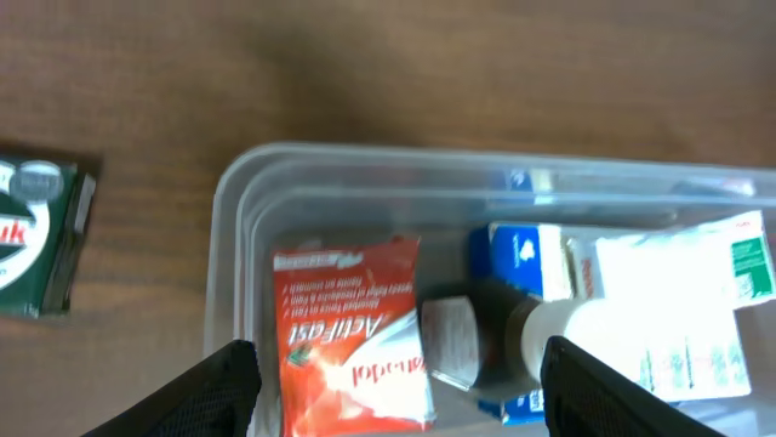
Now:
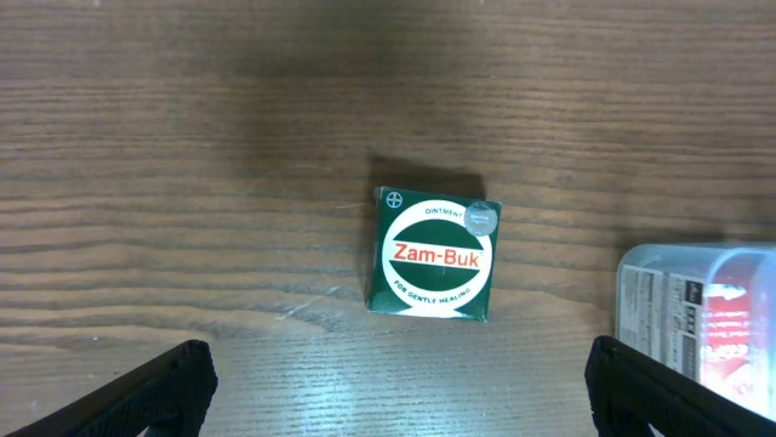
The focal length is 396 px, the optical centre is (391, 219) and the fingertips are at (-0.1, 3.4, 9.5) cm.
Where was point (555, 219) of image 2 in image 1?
[191, 202]
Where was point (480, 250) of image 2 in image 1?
[31, 222]
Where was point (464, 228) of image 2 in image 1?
[9, 195]
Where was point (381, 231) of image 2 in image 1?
out of view
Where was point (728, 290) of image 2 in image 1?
[344, 259]
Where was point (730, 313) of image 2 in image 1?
[342, 285]
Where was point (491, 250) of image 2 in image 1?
[49, 222]
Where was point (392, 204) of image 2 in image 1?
out of view
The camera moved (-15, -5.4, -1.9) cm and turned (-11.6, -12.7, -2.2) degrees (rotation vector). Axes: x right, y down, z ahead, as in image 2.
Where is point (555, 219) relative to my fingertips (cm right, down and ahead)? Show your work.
Same point in image 1: (191, 202)
Lens distortion: small
Corrected for the turn = (191, 202) rotated by (11.6, 12.7, 2.2) degrees = (290, 119)
Disparity in x = 290 - 555 = -265 px
Pixels from centre = 290 - 391 = -101 px
Depth = (focal length * move right - pixels from centre * move ahead) / disparity = (396 * (-15) - (-101) * (-1.9)) / (-265) = (-5940 - 191.9) / (-265) = -6131.9 / (-265) = 23.1 cm
Right of the camera = (x - centre x) * depth / focal length = (555 - 391) * 23.1 / 396 = 9.6 cm
Down from the camera = (y - centre y) * depth / focal length = (219 - 219) * 23.1 / 396 = 0.0 cm
Offset = (right, down, depth) - fingertips = (9.6, 0.0, 23.1) - (-0.1, 3.4, 9.5) = (9.7, -3.4, 13.6) cm
Between the fingers? no
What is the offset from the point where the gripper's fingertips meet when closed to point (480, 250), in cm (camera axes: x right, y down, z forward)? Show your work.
Same point in image 1: (31, 222)
Lens distortion: small
Corrected for the turn = (31, 222) rotated by (11.6, 12.7, 2.2) degrees = (163, 136)
Disparity in x = 163 - 480 = -317 px
Pixels from centre = 163 - 391 = -228 px
Depth = (focal length * move right - pixels from centre * move ahead) / disparity = (396 * (-15) - (-228) * (-1.9)) / (-317) = (-5940 - 433.2) / (-317) = -6373.2 / (-317) = 20.1 cm
Right of the camera = (x - centre x) * depth / focal length = (480 - 391) * 20.1 / 396 = 4.5 cm
Down from the camera = (y - centre y) * depth / focal length = (250 - 219) * 20.1 / 396 = 1.6 cm
Offset = (right, down, depth) - fingertips = (4.5, 1.6, 20.1) - (-0.1, 3.4, 9.5) = (4.6, -1.8, 10.6) cm
Between the fingers? no
